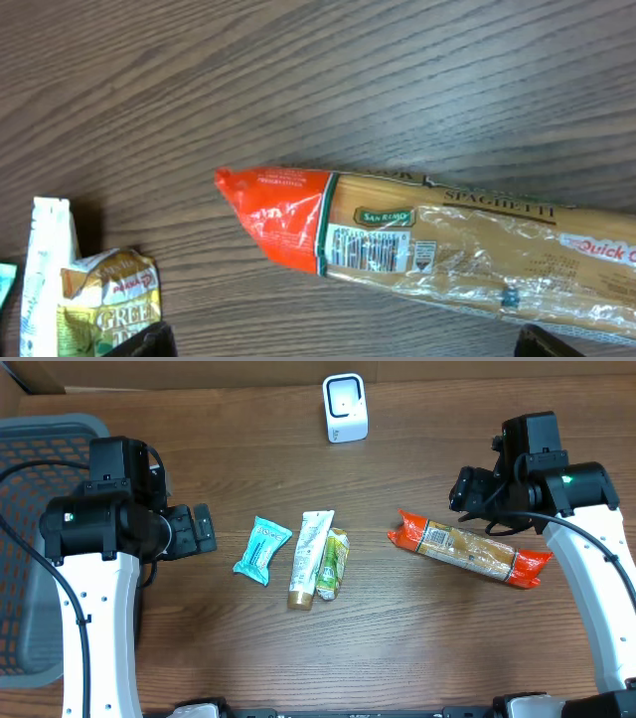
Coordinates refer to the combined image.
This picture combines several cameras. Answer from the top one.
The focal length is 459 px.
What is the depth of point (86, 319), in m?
0.30
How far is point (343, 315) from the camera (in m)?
0.30
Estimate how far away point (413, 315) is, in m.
0.29
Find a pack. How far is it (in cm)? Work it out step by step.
Location: (516, 261)
Endpoints: (497, 316), (516, 200)
Span in the image = sqrt((516 - 497)^2 + (316 - 200)^2) = 118 px
Real span ≈ 6.4 cm
Depth = focal length * real span / span in the image = 459 * 6.4 / 118 = 24.9 cm
